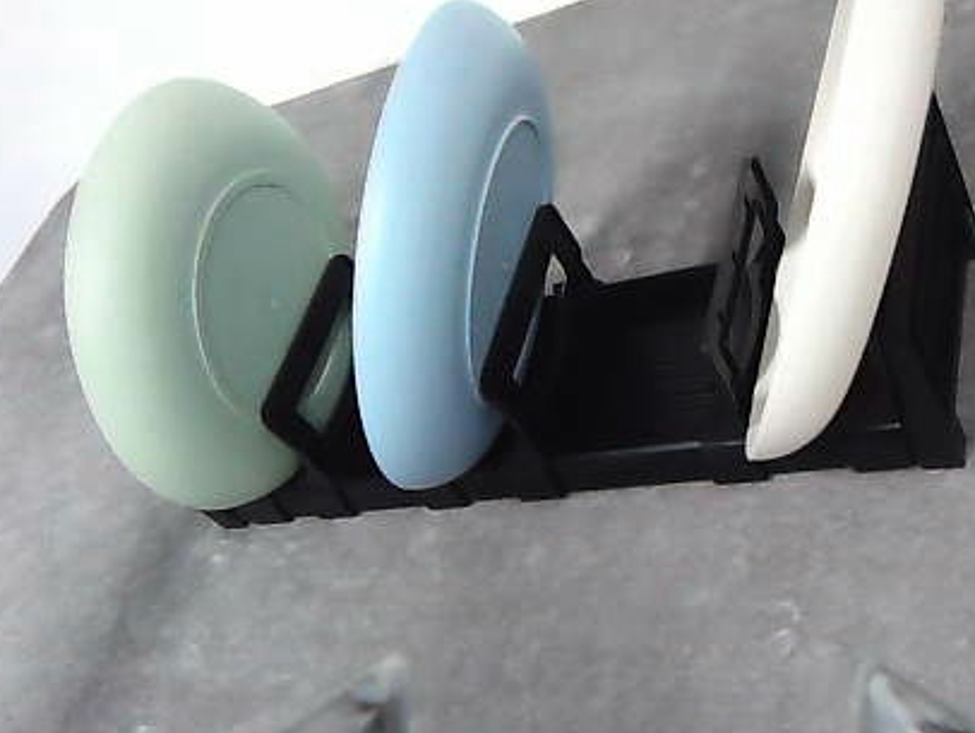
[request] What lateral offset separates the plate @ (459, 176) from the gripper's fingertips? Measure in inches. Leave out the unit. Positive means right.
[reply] -2.4
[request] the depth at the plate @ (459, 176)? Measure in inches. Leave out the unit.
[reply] 14.9
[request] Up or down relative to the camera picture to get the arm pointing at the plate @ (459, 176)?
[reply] up
